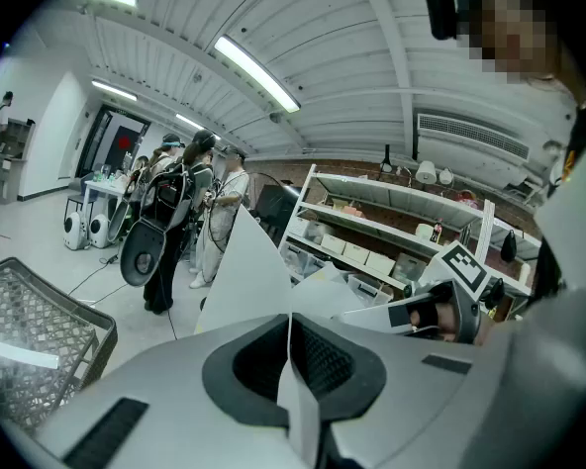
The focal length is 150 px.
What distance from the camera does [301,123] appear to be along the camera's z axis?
241.0 centimetres

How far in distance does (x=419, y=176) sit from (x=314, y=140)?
225.7 centimetres

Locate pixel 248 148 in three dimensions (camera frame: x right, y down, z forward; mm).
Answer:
(-1298, -2568, 4026)

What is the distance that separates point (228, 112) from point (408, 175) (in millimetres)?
3640

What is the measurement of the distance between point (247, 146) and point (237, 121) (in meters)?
1.106

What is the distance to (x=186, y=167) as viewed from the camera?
32.38 inches

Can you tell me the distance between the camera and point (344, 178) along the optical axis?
1.693 meters

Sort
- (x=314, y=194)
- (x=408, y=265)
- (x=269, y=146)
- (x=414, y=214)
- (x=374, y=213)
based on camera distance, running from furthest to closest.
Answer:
(x=269, y=146)
(x=314, y=194)
(x=374, y=213)
(x=414, y=214)
(x=408, y=265)

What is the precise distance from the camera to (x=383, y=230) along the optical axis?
1320 mm

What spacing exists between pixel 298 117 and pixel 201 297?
10.290ft

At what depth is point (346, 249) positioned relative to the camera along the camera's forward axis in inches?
60.18

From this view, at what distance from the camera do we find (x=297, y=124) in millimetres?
2464

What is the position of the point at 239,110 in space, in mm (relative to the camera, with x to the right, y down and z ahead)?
(-1081, -2553, 2454)

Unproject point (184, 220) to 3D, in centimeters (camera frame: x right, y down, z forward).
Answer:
(-77.0, -10.7, 92.2)

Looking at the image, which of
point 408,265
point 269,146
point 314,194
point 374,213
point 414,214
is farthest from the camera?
point 269,146

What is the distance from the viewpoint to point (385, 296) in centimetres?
115.4

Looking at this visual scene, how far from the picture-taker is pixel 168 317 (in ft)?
3.239

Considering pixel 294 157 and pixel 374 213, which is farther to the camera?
pixel 294 157

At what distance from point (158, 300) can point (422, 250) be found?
2.628 m

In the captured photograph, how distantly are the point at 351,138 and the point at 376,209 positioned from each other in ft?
4.573

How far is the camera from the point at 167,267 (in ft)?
3.006

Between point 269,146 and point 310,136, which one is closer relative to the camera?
point 310,136
